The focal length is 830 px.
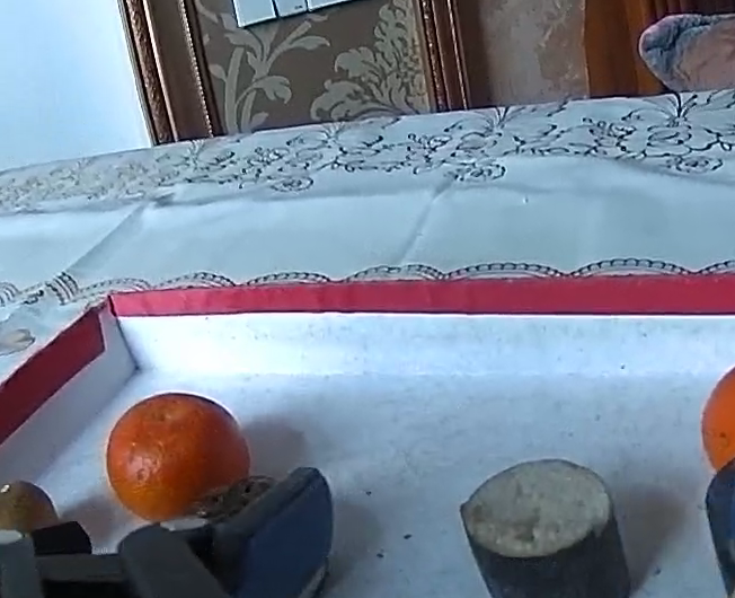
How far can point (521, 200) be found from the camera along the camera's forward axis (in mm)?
418

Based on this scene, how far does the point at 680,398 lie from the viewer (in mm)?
241

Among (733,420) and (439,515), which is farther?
(439,515)

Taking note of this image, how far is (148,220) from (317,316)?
25.2cm

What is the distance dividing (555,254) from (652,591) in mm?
199

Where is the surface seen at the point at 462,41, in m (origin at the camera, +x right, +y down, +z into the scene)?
(0.119, -0.339, 1.067)

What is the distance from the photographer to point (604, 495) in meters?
0.174

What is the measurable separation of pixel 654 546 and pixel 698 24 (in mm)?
1024

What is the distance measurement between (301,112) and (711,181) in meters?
0.693

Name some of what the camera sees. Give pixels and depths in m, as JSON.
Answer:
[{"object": "dark stump", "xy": [547, 563], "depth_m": 0.163}]

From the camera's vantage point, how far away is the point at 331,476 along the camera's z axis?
0.830ft

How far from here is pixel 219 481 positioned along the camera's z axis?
0.237 metres

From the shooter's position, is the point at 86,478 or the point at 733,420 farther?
the point at 86,478

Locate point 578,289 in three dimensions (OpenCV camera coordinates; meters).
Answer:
(0.066, -0.003, 0.260)

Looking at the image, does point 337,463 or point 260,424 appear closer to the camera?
point 337,463

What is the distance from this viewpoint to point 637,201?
39.2 centimetres

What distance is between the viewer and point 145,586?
0.272 ft

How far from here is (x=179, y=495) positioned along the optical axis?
232mm
